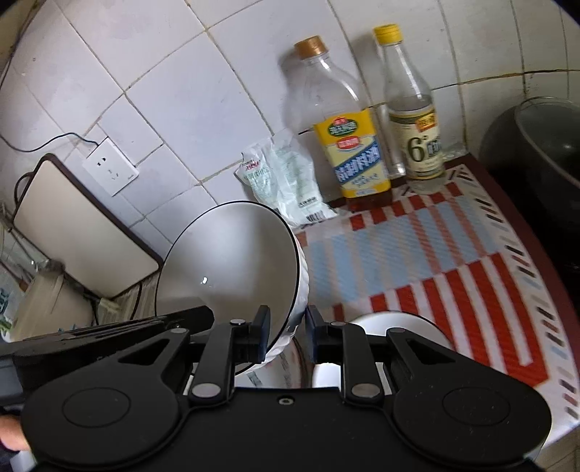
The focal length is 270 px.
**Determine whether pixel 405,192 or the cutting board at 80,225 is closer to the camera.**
pixel 405,192

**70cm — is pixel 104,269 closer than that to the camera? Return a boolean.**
true

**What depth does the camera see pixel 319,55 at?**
24.2cm

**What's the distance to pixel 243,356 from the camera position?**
9.9cm

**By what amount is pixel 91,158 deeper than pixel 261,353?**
25.5cm

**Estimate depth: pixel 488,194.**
30.3cm

